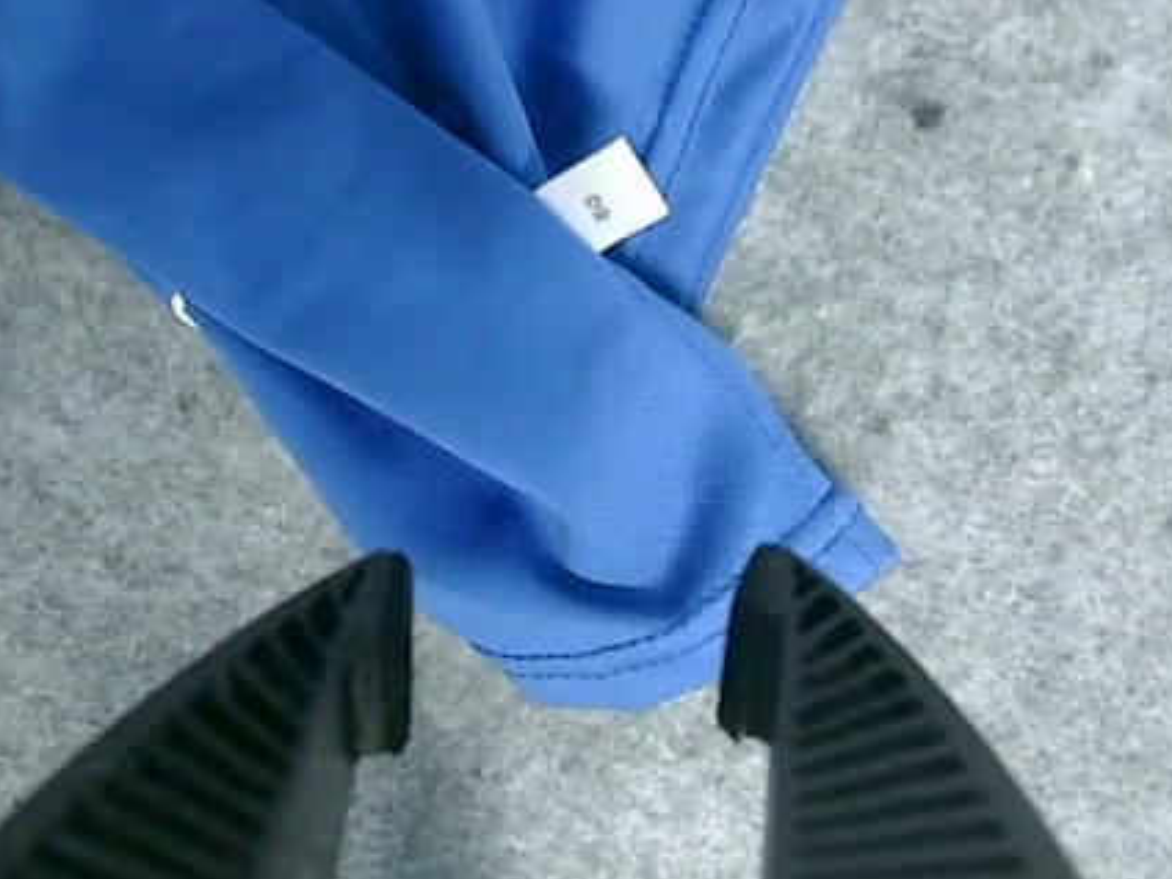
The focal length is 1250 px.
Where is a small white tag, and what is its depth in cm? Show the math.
Pixel: (606, 197)
Edge pixels: (567, 224), (646, 174)
Span in the image = √((646 − 567)² + (224 − 174)²) = 93 px
Actual span ≈ 1.6 cm
Depth = focal length × actual span / span in the image = 1250 × 1.6 / 93 = 21.5 cm
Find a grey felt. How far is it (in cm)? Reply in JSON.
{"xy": [1079, 275], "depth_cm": 22.9}
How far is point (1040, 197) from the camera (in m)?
0.229
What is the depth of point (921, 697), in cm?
10.2
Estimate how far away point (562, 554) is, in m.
0.214
